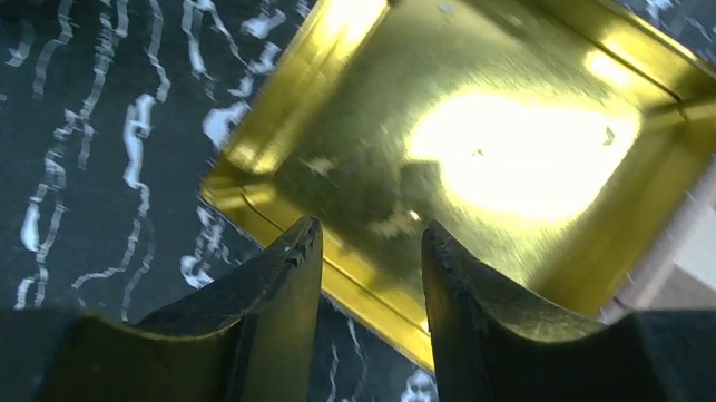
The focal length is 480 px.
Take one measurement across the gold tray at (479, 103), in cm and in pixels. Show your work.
True size ≈ 16.7 cm
Opposite edges: (303, 28), (635, 262)
Size in the image = √((635 - 303)² + (262 - 28)²) = 406 px
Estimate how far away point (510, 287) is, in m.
0.09
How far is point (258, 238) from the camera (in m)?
0.21
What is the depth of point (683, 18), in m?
0.24
